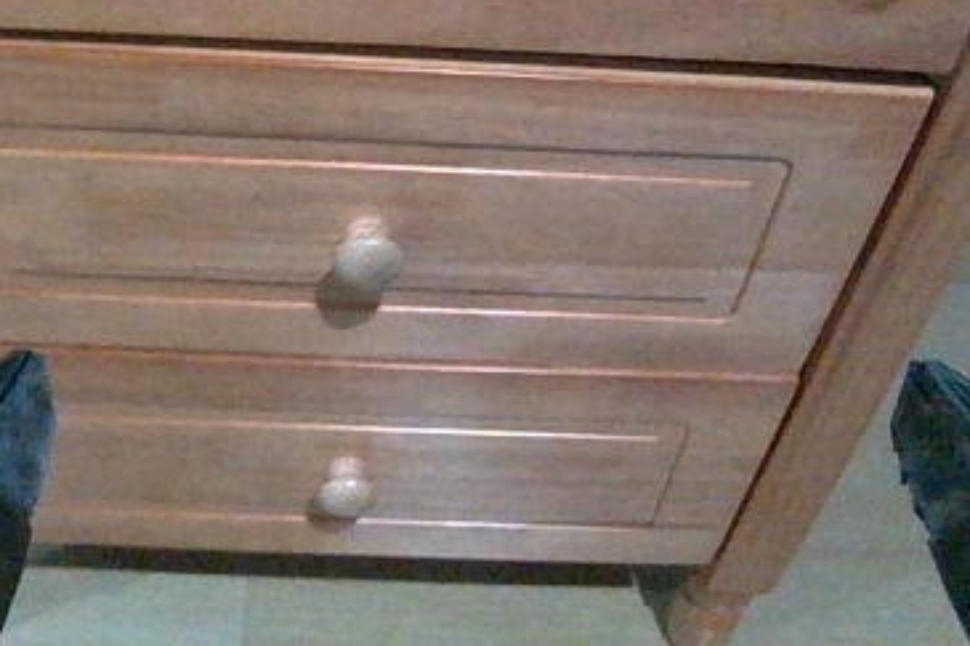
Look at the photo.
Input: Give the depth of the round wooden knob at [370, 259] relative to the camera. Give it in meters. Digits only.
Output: 0.376
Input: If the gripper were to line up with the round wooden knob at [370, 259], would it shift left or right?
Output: left
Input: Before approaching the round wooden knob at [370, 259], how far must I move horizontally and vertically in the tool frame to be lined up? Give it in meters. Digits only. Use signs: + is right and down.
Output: -0.010, 0.144
